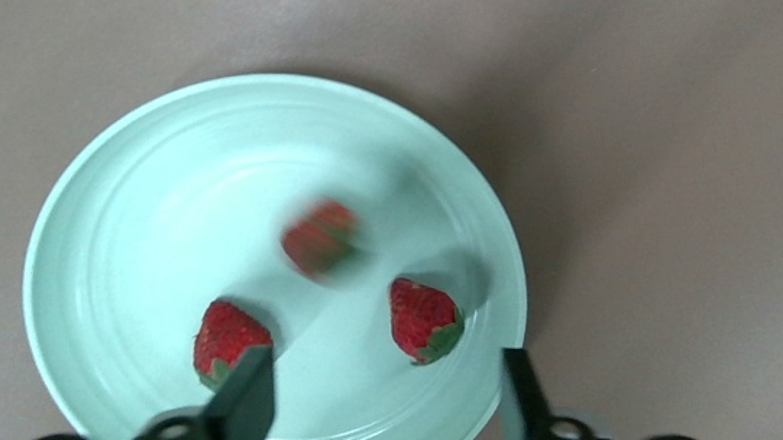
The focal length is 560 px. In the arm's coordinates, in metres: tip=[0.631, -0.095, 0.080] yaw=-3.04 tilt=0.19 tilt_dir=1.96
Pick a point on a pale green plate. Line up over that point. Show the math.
Pale green plate: pixel (129, 199)
Going straight down, the gripper lands at: (388, 255)
Error right in the image ≈ -0.102 m
Error up in the image ≈ 0.032 m
Image right, in the arm's axes = (cos(yaw), sin(yaw)) = (cos(-3.04), sin(-3.04)) = (-0.995, -0.101)
Image up, in the arm's axes = (-sin(yaw), cos(yaw)) = (0.101, -0.995)
Move = error right × image right + error up × image up = -0.102 × (-0.995, -0.101) + 0.032 × (0.101, -0.995) = (0.105, -0.022) m
Goal = tip + move = (0.631, -0.095) + (0.105, -0.022) = (0.736, -0.117) m
Distance to move = √(0.105² + (-0.022)²) = 0.107 m
Lined up before moving (within 0.02 m)? 0.107 ≥ 0.02, so no
